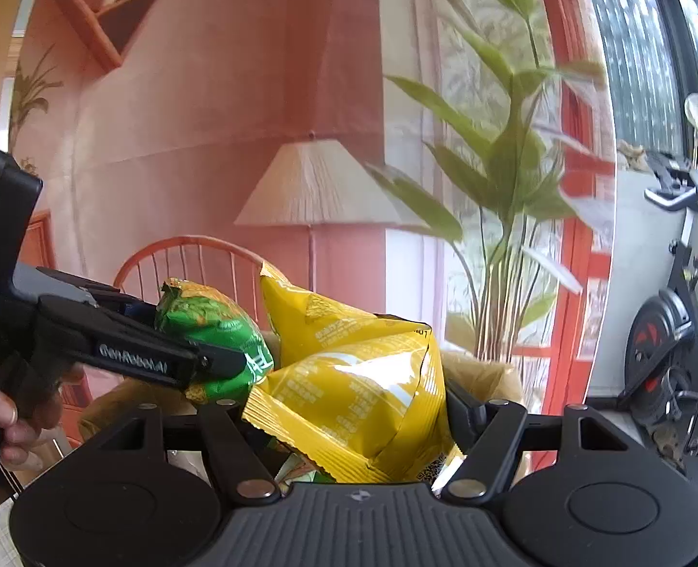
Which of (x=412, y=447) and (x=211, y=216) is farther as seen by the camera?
(x=211, y=216)

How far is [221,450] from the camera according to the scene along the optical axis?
0.067m

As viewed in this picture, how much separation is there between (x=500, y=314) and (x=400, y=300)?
0.514 ft

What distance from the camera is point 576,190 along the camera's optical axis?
0.462 m

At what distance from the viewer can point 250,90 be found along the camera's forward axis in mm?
464

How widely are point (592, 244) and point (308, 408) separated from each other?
1.843ft

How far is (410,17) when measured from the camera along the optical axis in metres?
0.419

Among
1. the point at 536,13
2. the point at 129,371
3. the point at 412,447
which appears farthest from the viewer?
the point at 536,13

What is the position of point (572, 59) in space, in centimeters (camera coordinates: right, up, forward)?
(35.1, 36.4, 40.7)

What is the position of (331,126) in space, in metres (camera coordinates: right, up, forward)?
(-0.026, 0.221, 0.471)

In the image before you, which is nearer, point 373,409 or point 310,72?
point 373,409

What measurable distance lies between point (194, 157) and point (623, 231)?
1510 millimetres

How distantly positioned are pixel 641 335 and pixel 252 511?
1508mm

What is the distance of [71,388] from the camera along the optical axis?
0.623 metres

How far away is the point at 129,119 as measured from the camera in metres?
0.482

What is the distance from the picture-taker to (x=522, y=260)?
49.1 cm

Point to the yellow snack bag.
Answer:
(359, 401)

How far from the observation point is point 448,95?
0.448 metres
